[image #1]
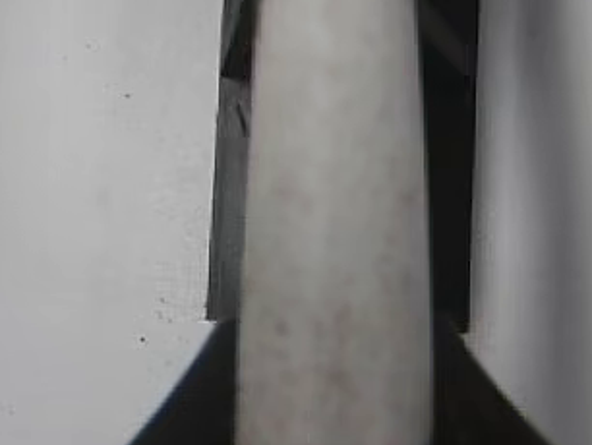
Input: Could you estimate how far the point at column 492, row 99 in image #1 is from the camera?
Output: 11.2 in
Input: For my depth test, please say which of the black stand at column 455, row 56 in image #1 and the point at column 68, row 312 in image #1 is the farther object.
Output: The point at column 68, row 312 in image #1
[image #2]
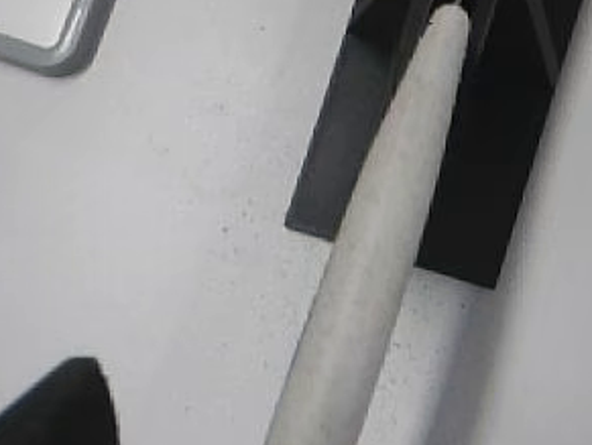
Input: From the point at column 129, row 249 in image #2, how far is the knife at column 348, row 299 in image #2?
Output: 6.8 in
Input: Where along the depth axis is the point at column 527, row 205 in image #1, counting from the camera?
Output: 11.1 in
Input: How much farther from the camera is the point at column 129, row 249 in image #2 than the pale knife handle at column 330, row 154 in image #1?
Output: 11.0 in
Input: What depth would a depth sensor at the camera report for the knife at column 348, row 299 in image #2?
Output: 8.2 in
